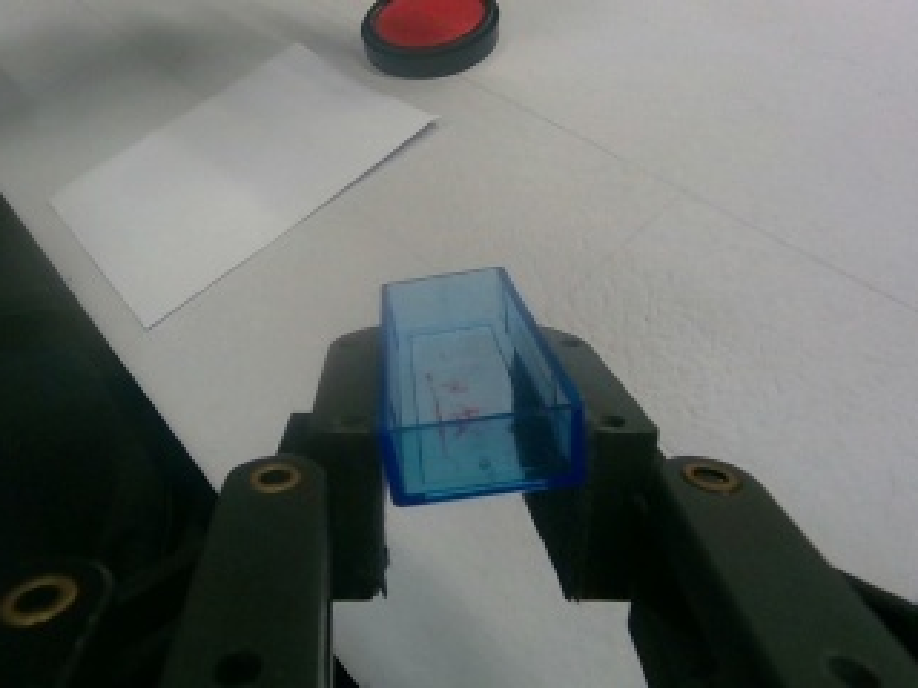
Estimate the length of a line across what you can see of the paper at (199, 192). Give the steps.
Actual size ≈ 14.7 cm
Opposite edges: (98, 264), (353, 84)
Size in the image = √((353 - 98)² + (264 - 84)²) = 312 px
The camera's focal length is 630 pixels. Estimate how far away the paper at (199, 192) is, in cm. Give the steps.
Distance = focal length × actual size / size in the image = 630 × 14.7 / 312 = 29.7 cm
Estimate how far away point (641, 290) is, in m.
0.216
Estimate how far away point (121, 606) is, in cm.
5.9
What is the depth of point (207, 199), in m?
0.274
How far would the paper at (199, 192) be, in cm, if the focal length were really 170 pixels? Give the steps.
Distance = focal length × actual size / size in the image = 170 × 14.7 / 312 = 8.0 cm
